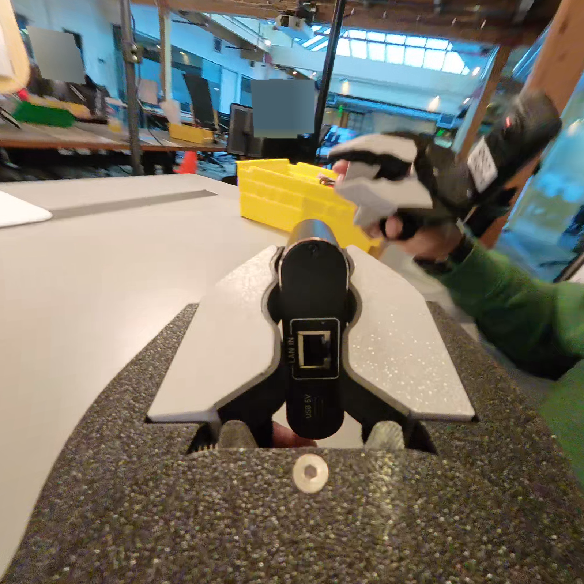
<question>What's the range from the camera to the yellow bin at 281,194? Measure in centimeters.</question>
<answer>52.3 centimeters</answer>
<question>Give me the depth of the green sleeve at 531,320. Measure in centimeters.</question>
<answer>32.8 centimeters</answer>
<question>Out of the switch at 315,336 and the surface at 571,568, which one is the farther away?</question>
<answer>the switch at 315,336</answer>
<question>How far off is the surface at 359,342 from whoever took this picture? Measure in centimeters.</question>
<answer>8.0 centimeters</answer>
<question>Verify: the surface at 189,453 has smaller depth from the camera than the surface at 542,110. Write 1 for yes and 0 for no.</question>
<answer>1</answer>
